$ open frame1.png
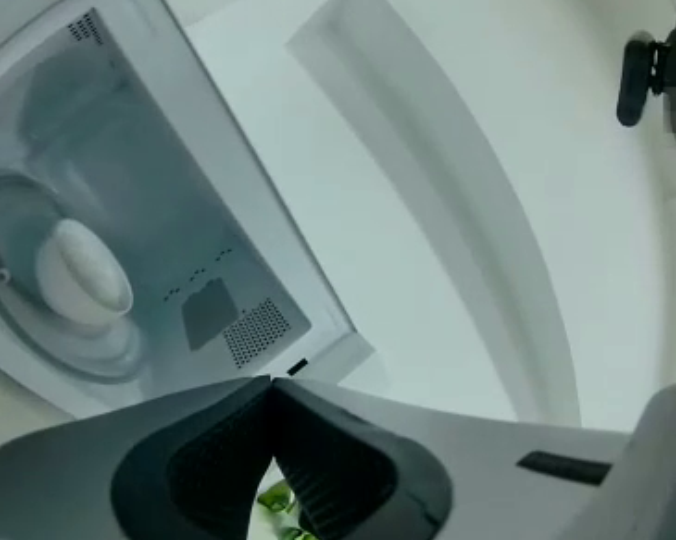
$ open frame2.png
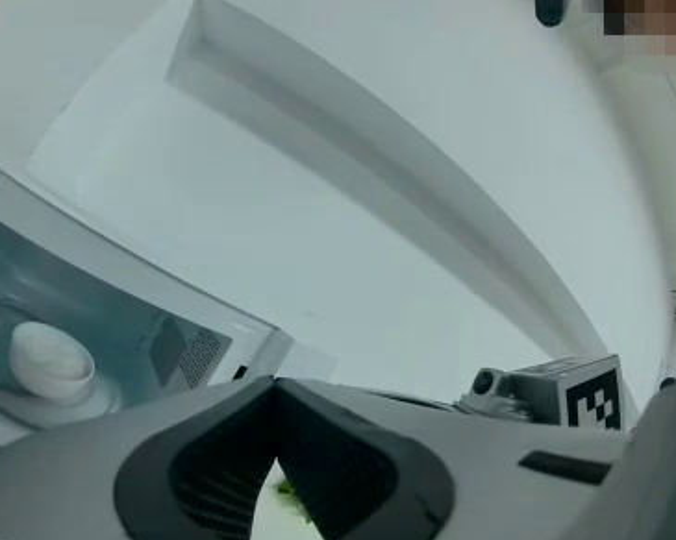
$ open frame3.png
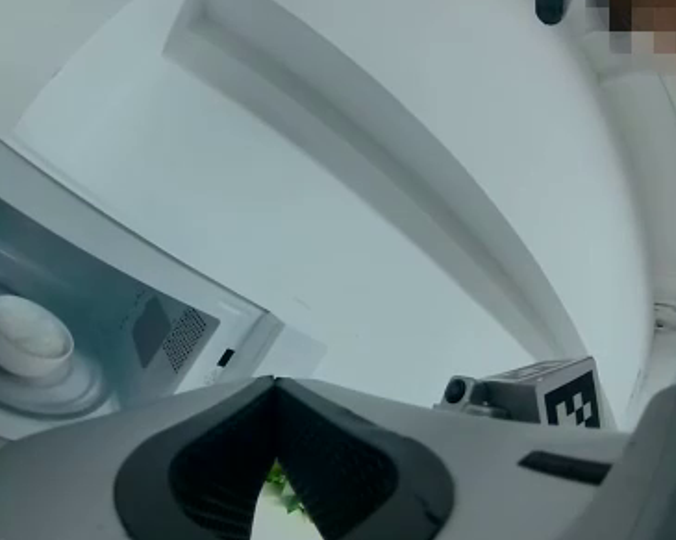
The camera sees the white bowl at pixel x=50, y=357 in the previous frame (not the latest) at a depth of 19.8 cm.
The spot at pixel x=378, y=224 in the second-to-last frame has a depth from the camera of 68.8 cm.
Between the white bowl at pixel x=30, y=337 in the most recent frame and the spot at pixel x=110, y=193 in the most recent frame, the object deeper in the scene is the spot at pixel x=110, y=193 in the most recent frame.
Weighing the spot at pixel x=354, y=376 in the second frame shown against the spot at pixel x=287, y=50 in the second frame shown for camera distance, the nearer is the spot at pixel x=287, y=50 in the second frame shown.
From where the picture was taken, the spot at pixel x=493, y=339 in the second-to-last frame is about 90.4 cm away.
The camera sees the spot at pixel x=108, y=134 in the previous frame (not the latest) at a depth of 37.9 cm.
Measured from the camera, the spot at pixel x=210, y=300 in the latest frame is 23.8 cm away.
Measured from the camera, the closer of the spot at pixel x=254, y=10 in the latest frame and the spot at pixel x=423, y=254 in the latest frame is the spot at pixel x=254, y=10 in the latest frame.
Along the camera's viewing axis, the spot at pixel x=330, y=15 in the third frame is 41.6 cm out.
